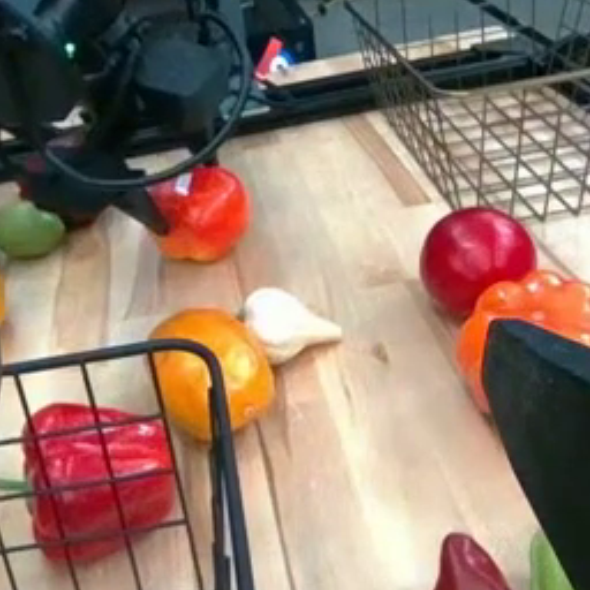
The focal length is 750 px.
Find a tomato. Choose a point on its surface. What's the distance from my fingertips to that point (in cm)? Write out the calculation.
Where the fingertips would meet: pixel (261, 358), depth ≈ 10.9 cm
Tomato: pixel (199, 217), depth ≈ 54.9 cm
Forward = object depth − fingertip depth = 54.9 − 10.9 = 44.0 cm
Right of the fingertips ≈ -0.2 cm
Down from the fingertips ≈ -2.8 cm
Distance = √(forward² + right² + down²) = √(44.0² + (-0.2)² + (-2.8)²) = 44.1 cm
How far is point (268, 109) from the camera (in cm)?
77.3
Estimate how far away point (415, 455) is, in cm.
38.5
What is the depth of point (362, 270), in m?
0.53
